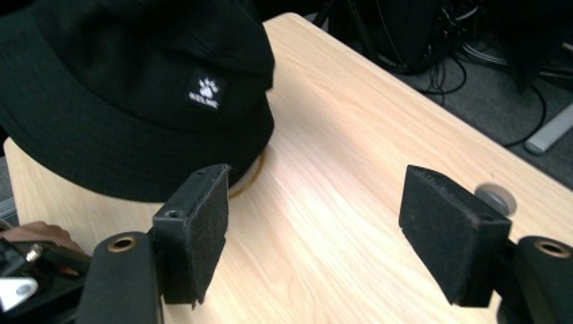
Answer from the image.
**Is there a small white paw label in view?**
Yes.

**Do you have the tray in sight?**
No.

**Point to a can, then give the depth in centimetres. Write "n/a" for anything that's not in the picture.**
n/a

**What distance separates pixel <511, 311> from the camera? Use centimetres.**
Approx. 6.4 cm.

